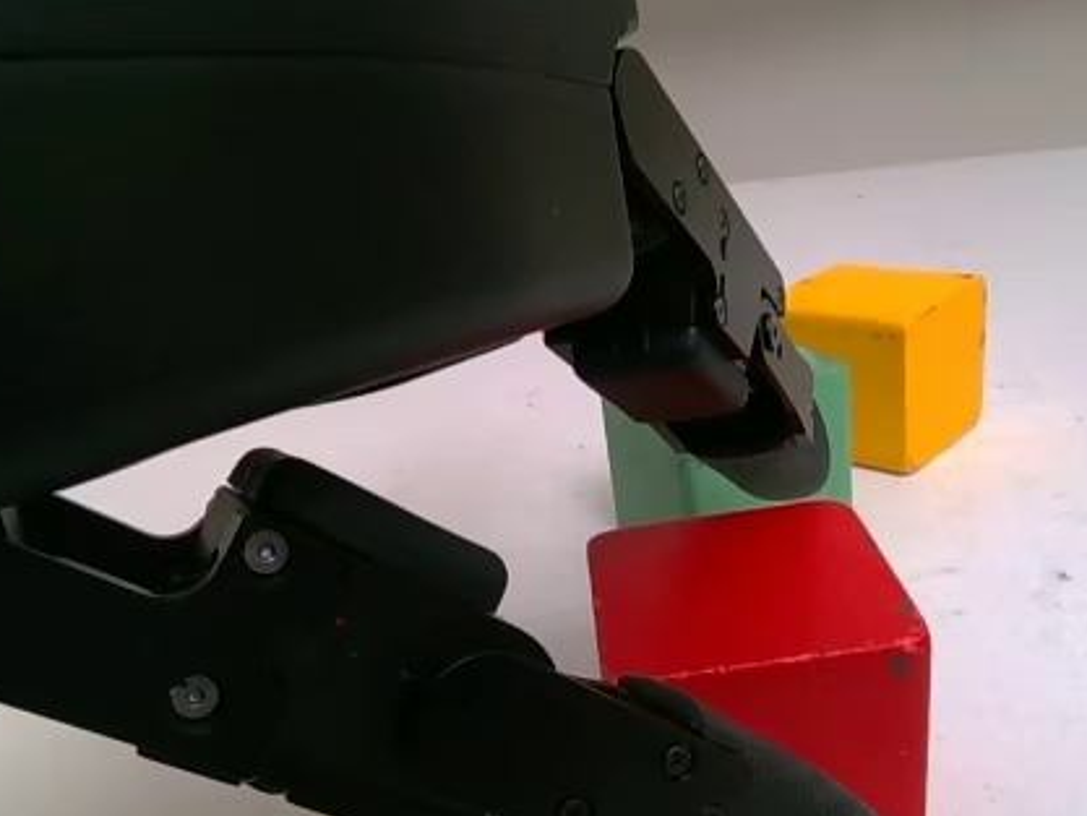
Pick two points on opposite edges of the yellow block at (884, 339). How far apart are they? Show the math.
Actual span ≈ 5.8 cm
Edges: (881, 467), (887, 269)
Span in pixels = √((887 − 881)² + (467 − 269)²) = 198 px
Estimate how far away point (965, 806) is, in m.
0.182
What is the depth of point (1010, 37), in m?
0.570
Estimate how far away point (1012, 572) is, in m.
0.241
